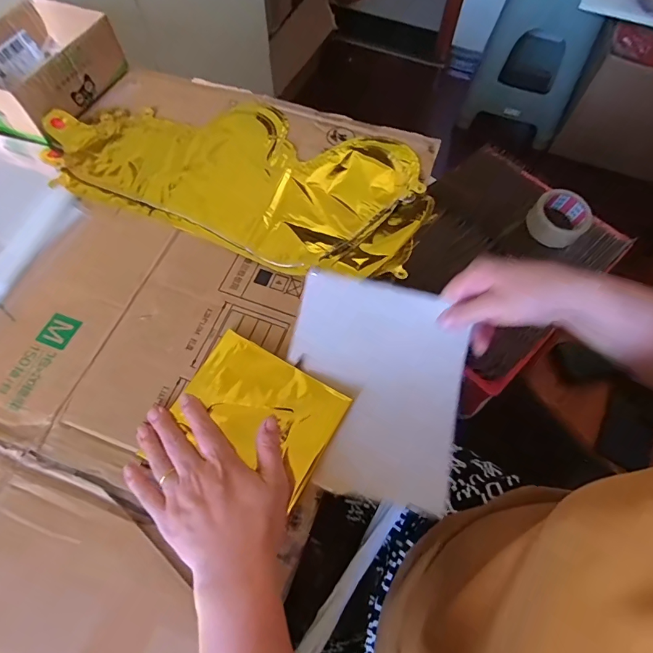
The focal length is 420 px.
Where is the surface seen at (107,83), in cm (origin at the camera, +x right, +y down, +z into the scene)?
(-30.4, -33.9, 57.8)

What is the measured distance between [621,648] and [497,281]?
10.17 inches

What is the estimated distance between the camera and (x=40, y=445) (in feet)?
1.191

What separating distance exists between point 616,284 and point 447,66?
6.744 ft

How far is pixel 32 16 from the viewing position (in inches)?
23.02

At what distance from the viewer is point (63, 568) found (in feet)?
1.049

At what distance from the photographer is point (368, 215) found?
482 millimetres

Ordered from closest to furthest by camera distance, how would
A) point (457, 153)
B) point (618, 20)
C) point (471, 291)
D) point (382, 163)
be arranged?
point (471, 291), point (382, 163), point (618, 20), point (457, 153)

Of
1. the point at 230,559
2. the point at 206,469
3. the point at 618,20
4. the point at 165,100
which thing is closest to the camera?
the point at 230,559

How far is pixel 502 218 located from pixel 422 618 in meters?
0.680

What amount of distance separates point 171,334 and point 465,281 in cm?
28.6

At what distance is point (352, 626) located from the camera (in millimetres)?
582

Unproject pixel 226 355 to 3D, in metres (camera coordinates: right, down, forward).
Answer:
(-0.096, 0.028, 0.399)

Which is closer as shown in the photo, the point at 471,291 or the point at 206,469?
the point at 206,469

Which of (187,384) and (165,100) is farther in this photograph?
(165,100)

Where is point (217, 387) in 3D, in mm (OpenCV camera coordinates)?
(-101, 57, 387)

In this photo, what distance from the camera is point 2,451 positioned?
14.20 inches

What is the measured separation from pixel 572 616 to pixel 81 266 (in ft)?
1.646

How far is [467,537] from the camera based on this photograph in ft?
1.326

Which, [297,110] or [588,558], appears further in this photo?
[297,110]

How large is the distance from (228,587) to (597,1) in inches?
70.48

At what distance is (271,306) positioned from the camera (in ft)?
1.417

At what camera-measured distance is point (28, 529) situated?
33.1 cm
